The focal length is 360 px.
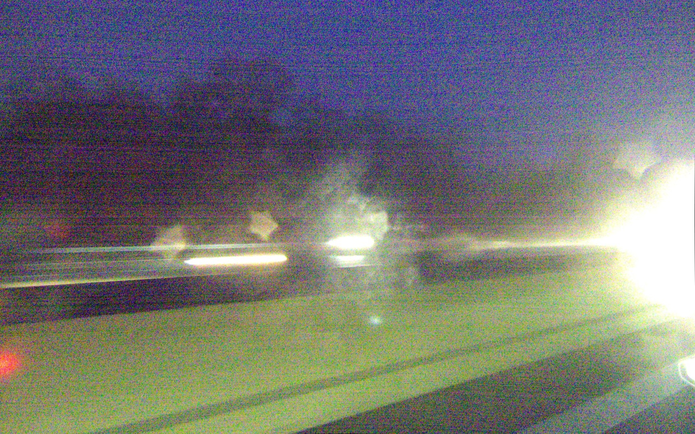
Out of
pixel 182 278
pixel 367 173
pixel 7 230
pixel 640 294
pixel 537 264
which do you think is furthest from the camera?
pixel 367 173

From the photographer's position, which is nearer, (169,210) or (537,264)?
(537,264)

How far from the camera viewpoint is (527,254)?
7846 mm

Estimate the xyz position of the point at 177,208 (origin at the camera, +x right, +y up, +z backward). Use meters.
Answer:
(-15.60, 0.96, -32.28)

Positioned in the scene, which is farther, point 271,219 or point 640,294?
point 271,219

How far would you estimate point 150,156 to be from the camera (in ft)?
113

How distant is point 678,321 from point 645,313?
2.42 ft

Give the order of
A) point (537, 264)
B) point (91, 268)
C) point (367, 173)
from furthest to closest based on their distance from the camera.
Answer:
point (367, 173), point (91, 268), point (537, 264)

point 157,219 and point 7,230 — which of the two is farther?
point 157,219

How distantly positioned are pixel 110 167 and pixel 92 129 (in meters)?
3.53

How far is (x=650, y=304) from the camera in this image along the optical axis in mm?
5593

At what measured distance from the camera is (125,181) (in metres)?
33.2

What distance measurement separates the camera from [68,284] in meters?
3.76

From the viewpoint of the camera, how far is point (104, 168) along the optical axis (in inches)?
1300

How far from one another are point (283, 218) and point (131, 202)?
1342 cm

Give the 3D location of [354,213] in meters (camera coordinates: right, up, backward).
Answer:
(0.46, 0.71, -41.93)

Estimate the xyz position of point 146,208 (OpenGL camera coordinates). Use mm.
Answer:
(-17829, 920, -31241)

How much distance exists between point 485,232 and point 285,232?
2868cm

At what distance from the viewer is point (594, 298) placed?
4800 mm

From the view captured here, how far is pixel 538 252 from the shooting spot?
7976 millimetres

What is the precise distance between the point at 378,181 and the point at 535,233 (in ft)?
108

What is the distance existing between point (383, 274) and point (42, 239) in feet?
96.7

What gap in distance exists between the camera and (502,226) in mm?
55697
